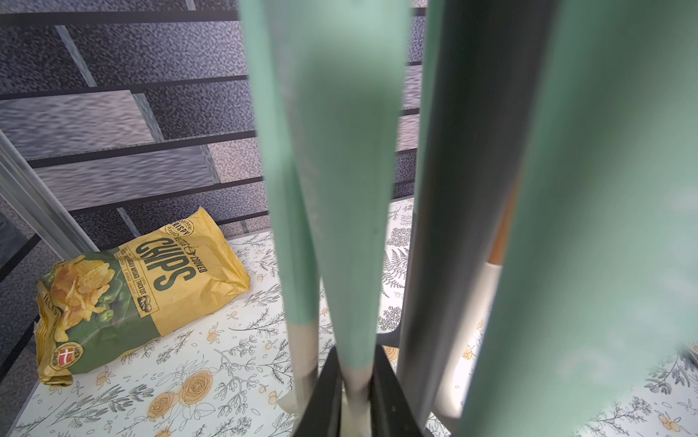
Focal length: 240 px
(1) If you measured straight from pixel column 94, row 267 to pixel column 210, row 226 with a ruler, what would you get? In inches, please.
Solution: The distance is about 6.8 inches.
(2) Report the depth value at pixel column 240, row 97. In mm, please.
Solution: Pixel column 240, row 97 sits about 450 millimetres away.
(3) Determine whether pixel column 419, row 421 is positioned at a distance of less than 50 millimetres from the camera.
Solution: no
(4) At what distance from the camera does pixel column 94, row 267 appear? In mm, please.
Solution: Roughly 347 millimetres.
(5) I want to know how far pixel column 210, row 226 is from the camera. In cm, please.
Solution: Its depth is about 49.0 centimetres.
